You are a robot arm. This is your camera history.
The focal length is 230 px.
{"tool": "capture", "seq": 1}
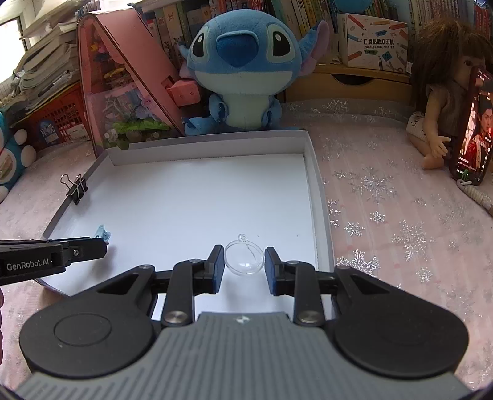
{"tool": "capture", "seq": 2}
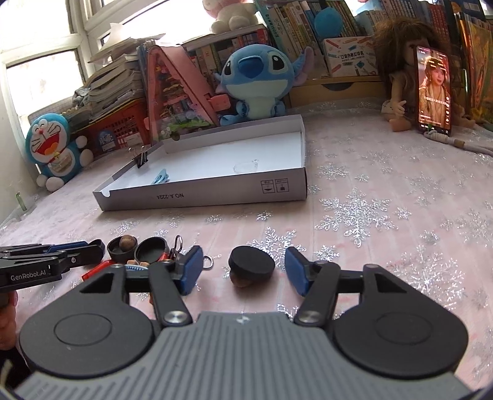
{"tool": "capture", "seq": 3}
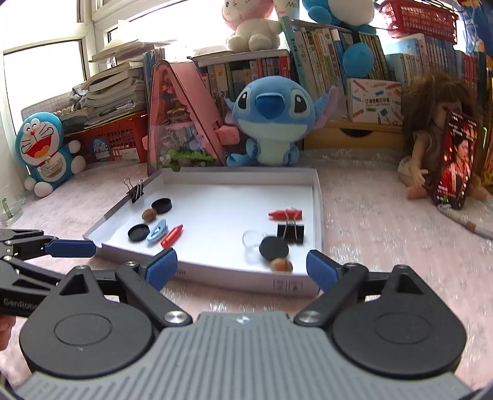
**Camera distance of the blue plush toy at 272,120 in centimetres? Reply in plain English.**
It's roughly 35.9 centimeters from the lens.

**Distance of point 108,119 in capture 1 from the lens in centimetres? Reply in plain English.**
Around 30.4 centimeters.

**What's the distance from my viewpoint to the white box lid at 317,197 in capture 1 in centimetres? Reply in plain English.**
Maybe 20.3 centimeters.

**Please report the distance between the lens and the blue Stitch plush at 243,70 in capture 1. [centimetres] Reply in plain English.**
Somewhere near 23.3 centimeters.

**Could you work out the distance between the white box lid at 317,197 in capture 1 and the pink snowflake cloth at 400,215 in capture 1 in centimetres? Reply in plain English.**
~9.7 centimeters

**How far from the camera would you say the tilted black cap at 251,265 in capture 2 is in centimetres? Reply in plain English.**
15.3 centimeters or so.

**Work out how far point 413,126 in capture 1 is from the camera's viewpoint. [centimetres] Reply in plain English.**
26.8 centimeters from the camera.

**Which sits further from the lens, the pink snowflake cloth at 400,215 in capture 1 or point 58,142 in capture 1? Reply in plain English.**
That would be point 58,142 in capture 1.

